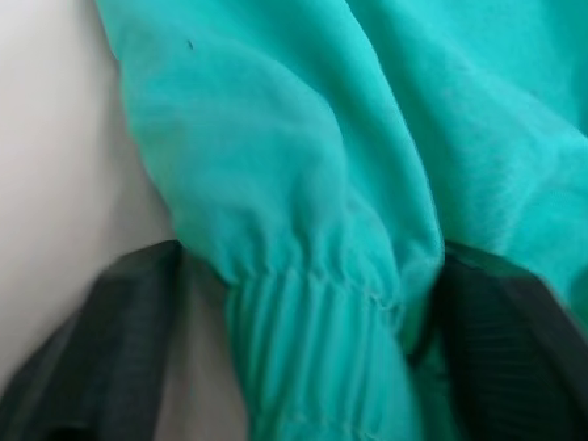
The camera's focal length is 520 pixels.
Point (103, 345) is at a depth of 0.06 m.
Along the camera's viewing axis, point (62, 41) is 0.11 m out.
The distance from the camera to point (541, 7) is 0.14 m.
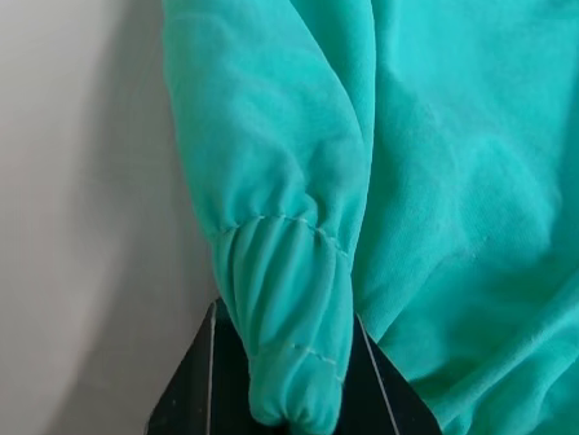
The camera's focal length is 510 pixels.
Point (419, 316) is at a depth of 0.10 m.
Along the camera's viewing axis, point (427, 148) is 0.11 m out.
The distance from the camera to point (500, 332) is 0.11 m.
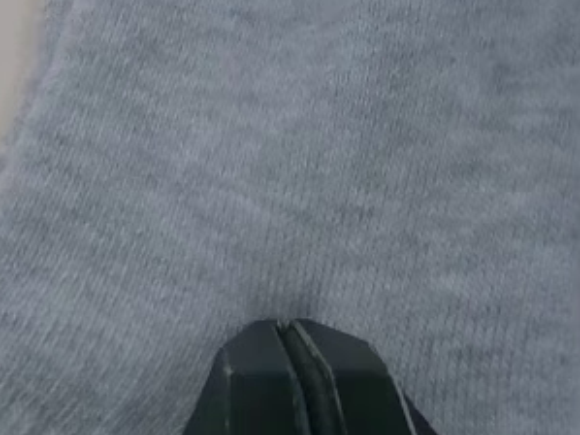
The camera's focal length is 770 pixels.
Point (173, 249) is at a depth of 0.10 m.
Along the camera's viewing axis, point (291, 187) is 0.10 m out.
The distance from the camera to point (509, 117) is 0.10 m.
